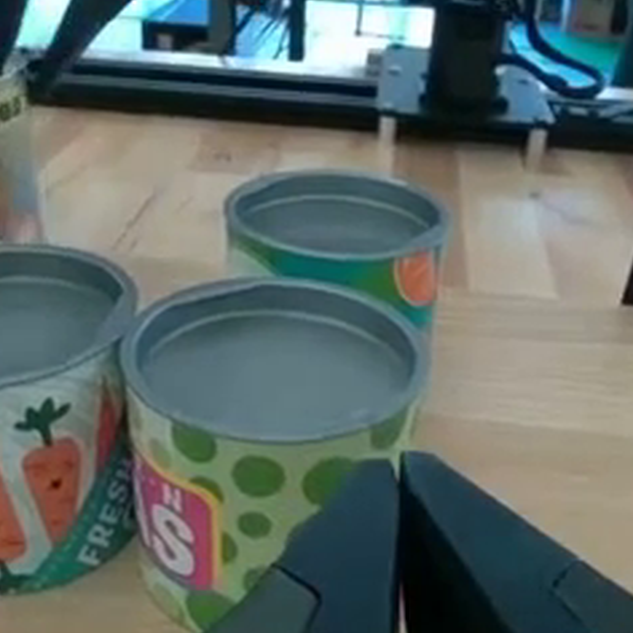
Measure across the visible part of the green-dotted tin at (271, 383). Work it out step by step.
Real size ≈ 7.1 cm
Endpoints: (138, 506), (365, 297)
Size in the image = √((365 - 138)² + (506 - 297)²) = 309 px
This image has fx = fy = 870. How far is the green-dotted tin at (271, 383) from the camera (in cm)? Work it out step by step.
Depth = focal length · real size / size in the image = 870 · 7.1 / 309 = 20.0 cm
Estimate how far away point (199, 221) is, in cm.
48.8
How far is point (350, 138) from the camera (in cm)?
62.8
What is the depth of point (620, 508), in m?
0.243
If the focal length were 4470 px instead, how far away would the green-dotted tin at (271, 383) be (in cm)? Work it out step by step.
Depth = focal length · real size / size in the image = 4470 · 7.1 / 309 = 102.7 cm
